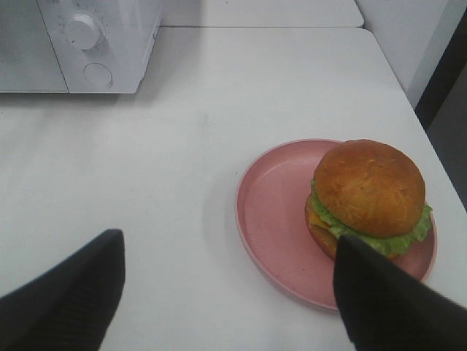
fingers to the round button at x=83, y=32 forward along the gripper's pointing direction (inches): 14
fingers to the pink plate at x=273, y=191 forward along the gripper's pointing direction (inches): 11
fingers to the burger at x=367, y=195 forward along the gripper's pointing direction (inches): 7
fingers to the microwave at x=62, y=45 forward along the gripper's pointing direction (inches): 14
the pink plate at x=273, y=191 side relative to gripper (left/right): right
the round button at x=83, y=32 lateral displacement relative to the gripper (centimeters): 17 to the left
